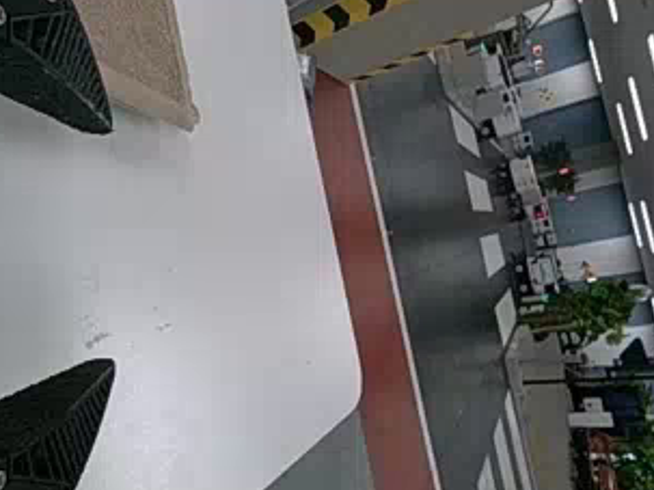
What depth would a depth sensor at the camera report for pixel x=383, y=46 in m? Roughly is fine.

2.6 m.

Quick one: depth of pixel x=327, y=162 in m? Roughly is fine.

2.7 m.

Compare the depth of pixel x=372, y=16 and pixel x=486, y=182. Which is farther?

Pixel x=486, y=182.

